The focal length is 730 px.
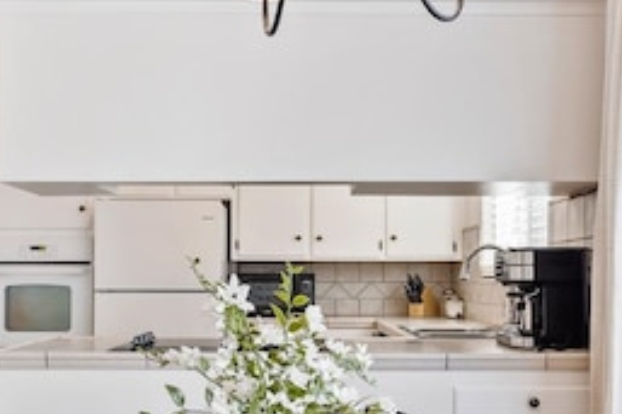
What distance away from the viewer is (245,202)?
4485 millimetres

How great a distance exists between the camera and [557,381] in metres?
2.46

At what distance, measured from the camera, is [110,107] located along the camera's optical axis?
2.65 metres

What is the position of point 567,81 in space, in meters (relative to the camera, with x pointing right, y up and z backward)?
(0.92, 0.44, -2.67)

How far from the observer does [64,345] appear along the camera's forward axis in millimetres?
2693

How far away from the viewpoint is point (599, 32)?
2683mm

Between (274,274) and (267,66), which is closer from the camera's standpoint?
(267,66)

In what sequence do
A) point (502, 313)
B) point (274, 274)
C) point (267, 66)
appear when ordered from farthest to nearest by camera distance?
point (274, 274), point (502, 313), point (267, 66)

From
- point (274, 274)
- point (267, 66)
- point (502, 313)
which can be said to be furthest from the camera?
point (274, 274)

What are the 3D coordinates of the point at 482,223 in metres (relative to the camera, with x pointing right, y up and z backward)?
(0.97, -0.11, -4.13)

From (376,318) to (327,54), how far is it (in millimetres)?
2444

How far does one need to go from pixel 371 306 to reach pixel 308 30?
251 centimetres

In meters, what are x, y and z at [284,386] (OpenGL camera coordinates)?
(-0.04, -0.25, -1.00)

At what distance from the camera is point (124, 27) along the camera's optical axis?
2670 millimetres

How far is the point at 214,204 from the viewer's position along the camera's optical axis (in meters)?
4.29

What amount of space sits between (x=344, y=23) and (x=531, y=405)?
1495 mm

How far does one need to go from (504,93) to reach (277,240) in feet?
6.91

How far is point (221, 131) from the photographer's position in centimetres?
264

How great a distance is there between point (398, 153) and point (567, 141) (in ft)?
1.99

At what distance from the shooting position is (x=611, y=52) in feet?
7.65

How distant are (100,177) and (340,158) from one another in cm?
87

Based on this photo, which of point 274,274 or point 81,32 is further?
point 274,274

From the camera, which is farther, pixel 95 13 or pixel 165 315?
pixel 165 315
